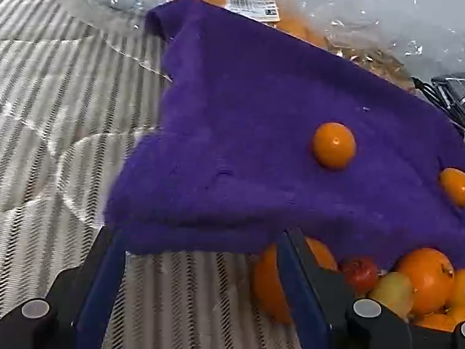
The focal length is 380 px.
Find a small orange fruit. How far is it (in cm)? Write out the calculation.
Location: (334, 144)
Edges: (333, 122), (333, 169)
Apparent span = 169 − 122 = 47 px
Physical span ≈ 3.2 cm
Depth = focal length × physical span ÷ apparent span = 380 × 3.2 ÷ 47 = 25.9 cm
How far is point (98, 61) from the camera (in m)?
0.253
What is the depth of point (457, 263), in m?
0.223
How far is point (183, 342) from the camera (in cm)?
13.6
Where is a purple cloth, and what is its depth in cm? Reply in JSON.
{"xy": [229, 172], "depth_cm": 16.1}
